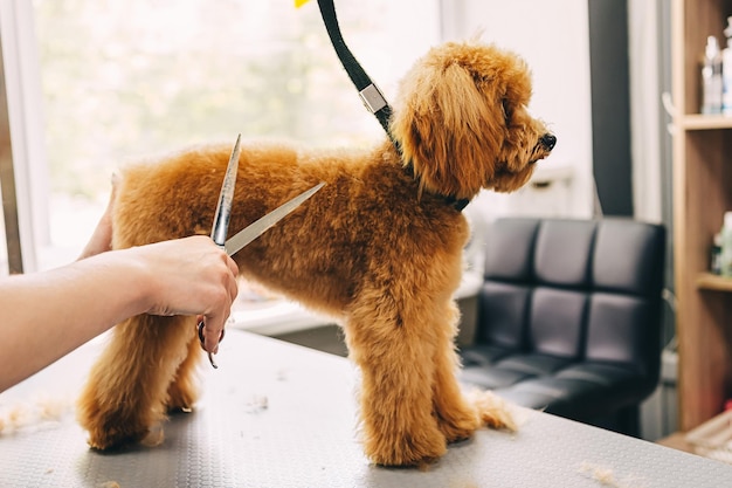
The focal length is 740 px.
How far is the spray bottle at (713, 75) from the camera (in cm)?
200.0
